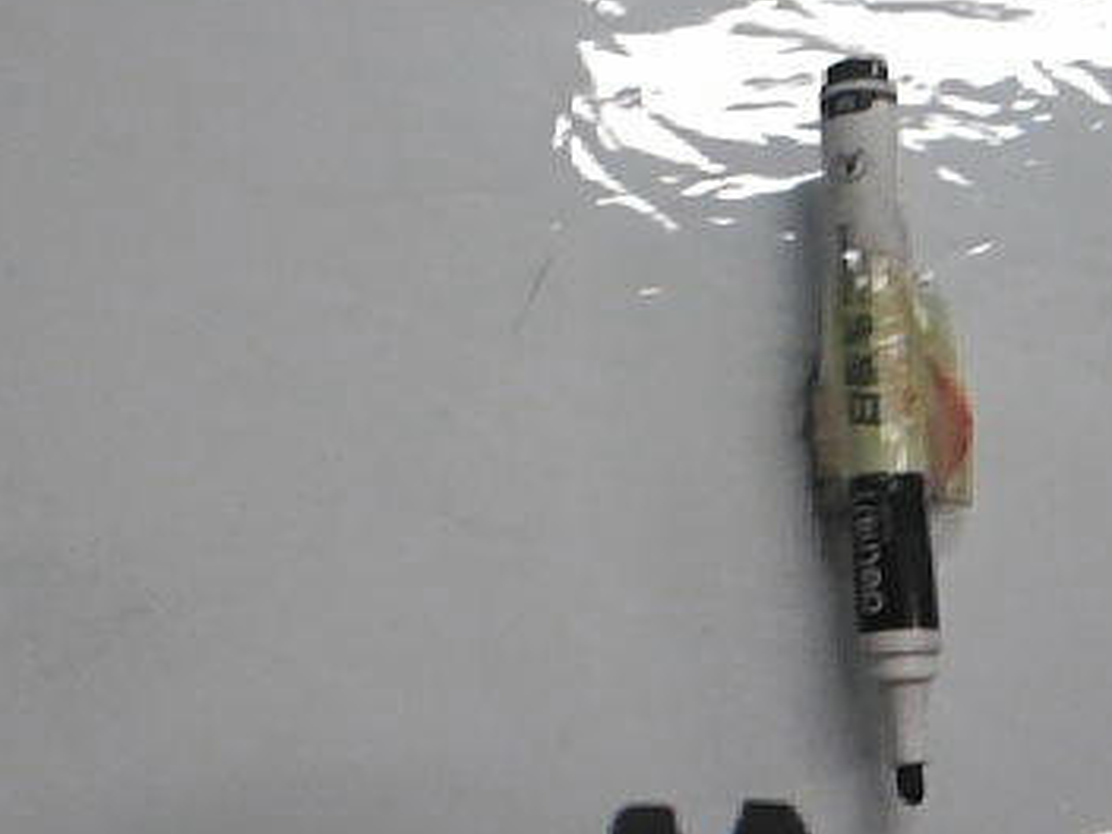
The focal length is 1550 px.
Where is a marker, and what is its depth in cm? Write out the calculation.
Pixel: (873, 371)
Opposite edges: (840, 66), (922, 794)
Span in the image = sqrt((922 - 840)^2 + (794 - 66)^2) = 733 px
Real span ≈ 13.3 cm
Depth = focal length * real span / span in the image = 1550 * 13.3 / 733 = 28.1 cm
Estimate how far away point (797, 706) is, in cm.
28.7
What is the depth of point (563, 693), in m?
0.28
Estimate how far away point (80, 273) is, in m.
0.30
